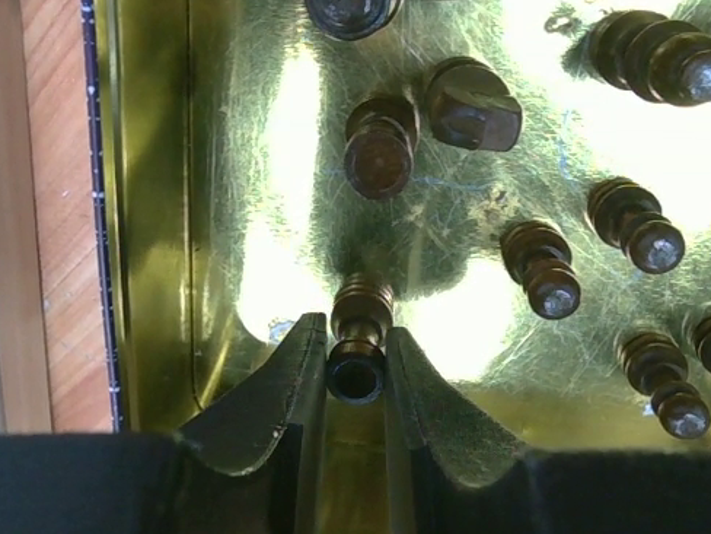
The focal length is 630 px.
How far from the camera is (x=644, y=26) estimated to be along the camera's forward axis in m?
0.122

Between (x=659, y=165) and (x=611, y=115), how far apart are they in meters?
0.017

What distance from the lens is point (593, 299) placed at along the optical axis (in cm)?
16.3

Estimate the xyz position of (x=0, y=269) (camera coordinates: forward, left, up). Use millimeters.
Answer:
(156, 88, -1)

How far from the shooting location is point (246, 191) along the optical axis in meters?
0.157

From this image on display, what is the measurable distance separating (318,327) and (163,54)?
0.208 ft

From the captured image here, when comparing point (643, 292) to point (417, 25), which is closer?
point (417, 25)

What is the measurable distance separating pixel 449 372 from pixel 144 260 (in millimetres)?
90

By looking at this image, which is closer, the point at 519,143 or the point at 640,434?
the point at 519,143

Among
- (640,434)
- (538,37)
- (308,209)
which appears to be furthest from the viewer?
(640,434)

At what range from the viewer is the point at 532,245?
148 millimetres

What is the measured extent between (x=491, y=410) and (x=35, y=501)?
160mm

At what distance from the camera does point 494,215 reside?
155 millimetres

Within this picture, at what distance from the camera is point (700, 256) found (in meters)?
0.156

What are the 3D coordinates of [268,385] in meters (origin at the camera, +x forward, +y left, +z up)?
(0.099, 0.014, -0.019)

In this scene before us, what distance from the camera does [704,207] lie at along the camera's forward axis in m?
0.151

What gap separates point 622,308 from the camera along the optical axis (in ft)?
0.535

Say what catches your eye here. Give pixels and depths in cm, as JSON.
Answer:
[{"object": "shiny yellow tray", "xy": [168, 117], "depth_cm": 13.3}]
